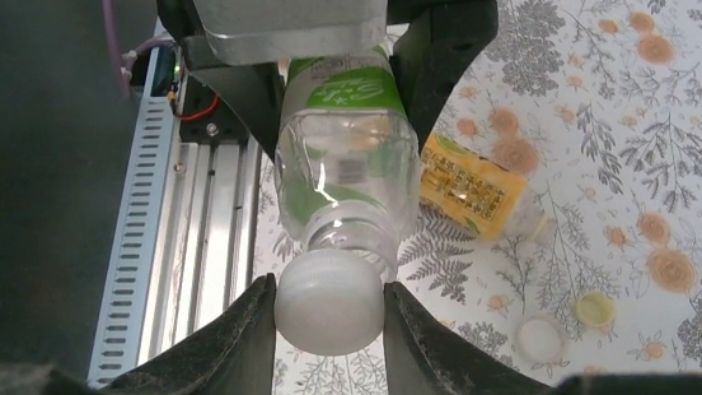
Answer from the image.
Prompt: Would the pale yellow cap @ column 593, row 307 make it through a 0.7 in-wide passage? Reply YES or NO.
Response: NO

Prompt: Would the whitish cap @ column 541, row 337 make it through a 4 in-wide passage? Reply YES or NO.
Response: YES

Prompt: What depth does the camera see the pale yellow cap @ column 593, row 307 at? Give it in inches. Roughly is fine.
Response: It's 17 in away.

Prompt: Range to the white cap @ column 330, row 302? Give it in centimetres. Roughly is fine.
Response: 14 cm from the camera.

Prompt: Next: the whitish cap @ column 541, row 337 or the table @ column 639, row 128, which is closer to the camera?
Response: The whitish cap is in front.

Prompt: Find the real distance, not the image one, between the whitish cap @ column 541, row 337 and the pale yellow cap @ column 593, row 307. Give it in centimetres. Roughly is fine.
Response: That's roughly 6 cm.

